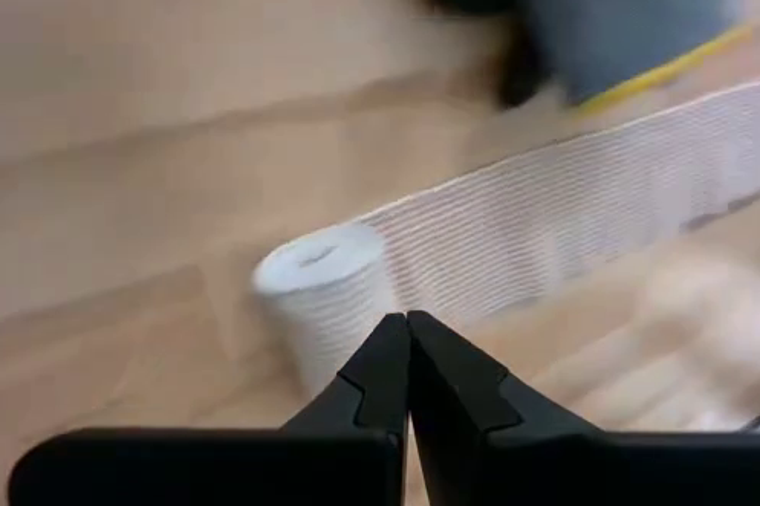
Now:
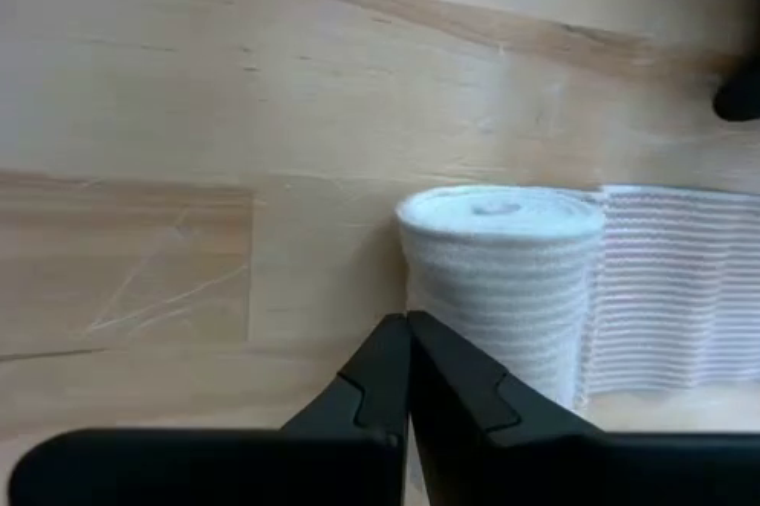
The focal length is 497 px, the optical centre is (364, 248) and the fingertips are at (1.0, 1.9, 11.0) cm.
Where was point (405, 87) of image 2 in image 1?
[267, 171]
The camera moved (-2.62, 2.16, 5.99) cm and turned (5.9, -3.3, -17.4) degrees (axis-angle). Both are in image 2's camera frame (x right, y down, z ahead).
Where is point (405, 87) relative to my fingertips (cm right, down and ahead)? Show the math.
Same point in image 1: (267, 171)
Lens distortion: small
Corrected for the turn = (267, 171) rotated by (-5.9, 3.3, 17.4) degrees = (316, 202)
Shift in y = 202 - 87 = 115 px
Pixels from centre = 202 - 248 = -46 px
Depth = (focal length * move down - pixels from centre * move ahead) / shift = (497 * 2.16 - (-46) * 5.99) / 115 = (1073.52 - (-275.54)) / 115 = 1349.06 / 115 = 11.7 cm
Right of the camera = (x - centre x) * depth / focal length = (405 - 364) * 11.7 / 497 = 1.0 cm
Down from the camera = (y - centre y) * depth / focal length = (87 - 248) * 11.7 / 497 = -3.8 cm
From the fingertips = (right, down, depth) - fingertips = (1.0, -3.8, 11.7) - (1.0, 1.9, 11.0) = (0.0, -5.7, 0.7) cm
Would the fingertips close on that exact spot? no
